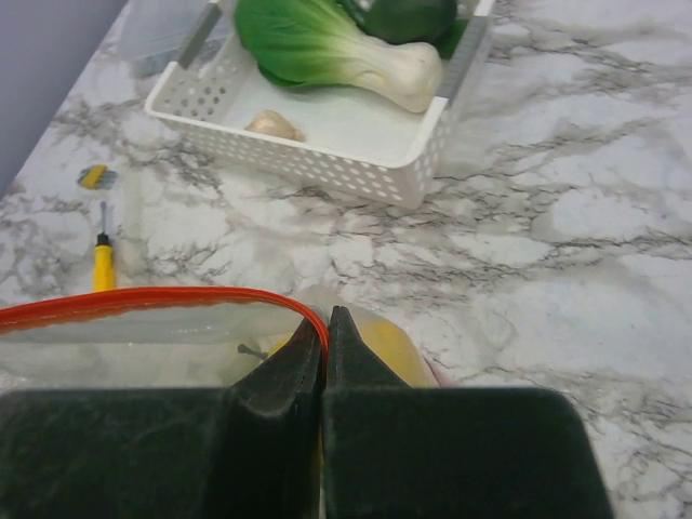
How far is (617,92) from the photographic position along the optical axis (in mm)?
353

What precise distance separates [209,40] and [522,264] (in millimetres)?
404

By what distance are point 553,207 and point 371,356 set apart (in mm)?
291

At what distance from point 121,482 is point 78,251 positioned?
0.557 meters

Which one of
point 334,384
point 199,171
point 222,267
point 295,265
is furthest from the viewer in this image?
point 199,171

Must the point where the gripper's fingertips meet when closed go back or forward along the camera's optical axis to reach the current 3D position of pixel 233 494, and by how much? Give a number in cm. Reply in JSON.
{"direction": "back", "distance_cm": 10.8}

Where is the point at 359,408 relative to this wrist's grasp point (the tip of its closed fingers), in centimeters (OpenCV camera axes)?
(0.7, -0.8, -11.6)

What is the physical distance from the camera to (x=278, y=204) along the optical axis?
1.393 feet

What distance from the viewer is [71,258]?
19.53 inches

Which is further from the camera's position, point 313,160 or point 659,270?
point 313,160

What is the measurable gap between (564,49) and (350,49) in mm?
197

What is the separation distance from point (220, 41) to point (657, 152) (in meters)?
0.442

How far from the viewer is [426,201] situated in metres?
0.373

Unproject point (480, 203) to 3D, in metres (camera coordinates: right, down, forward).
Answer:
(0.111, -0.049, 0.356)

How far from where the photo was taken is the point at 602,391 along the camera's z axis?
0.279m

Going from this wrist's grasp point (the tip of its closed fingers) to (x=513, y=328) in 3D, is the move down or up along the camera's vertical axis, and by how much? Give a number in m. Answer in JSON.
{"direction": "down", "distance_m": 0.029}

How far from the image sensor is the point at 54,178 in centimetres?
56.5

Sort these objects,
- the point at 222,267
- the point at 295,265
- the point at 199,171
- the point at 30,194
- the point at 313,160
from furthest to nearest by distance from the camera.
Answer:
1. the point at 30,194
2. the point at 199,171
3. the point at 222,267
4. the point at 295,265
5. the point at 313,160

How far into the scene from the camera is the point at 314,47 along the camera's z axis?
0.408m

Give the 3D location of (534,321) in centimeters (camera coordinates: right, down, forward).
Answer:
(13.6, 4.4, 30.9)

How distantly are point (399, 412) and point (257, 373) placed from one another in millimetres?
62

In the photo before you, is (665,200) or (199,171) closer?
(665,200)

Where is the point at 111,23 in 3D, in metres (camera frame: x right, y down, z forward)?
(-0.403, -0.406, 0.714)

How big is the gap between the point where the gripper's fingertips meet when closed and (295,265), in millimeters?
248

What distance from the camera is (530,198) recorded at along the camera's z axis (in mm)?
344

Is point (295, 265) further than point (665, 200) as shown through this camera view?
Yes

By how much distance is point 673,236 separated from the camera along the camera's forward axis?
0.982ft
